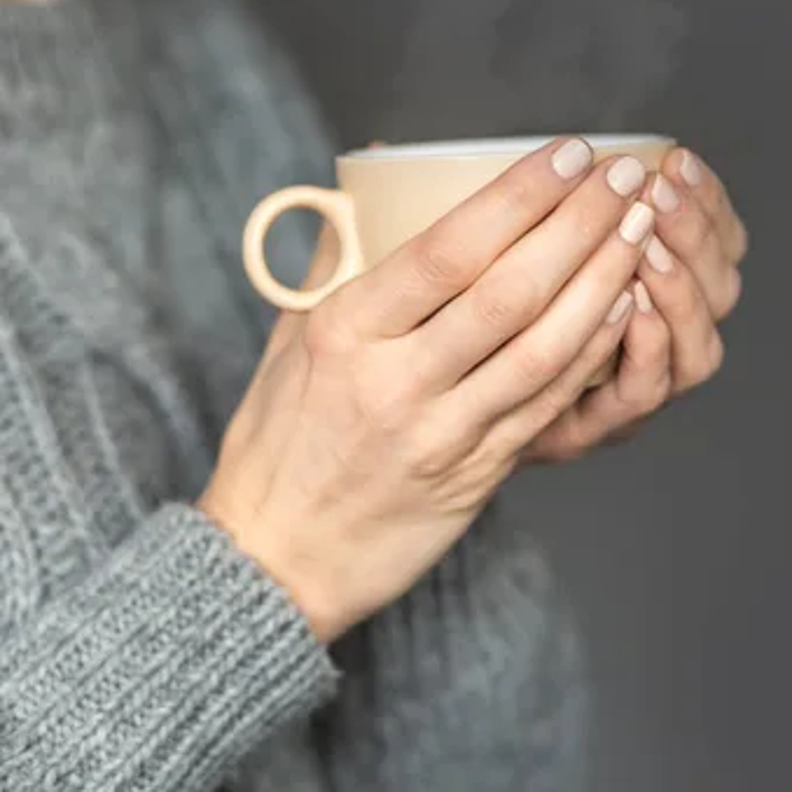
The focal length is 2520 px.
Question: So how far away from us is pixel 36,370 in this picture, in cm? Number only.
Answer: 84.4

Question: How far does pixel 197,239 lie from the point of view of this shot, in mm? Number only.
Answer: 986

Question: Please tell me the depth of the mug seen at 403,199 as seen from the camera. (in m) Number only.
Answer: 0.727

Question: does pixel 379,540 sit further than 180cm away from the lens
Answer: No

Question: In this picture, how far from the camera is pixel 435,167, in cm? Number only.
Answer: 72.1

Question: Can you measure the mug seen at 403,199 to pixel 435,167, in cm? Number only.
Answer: 1.5

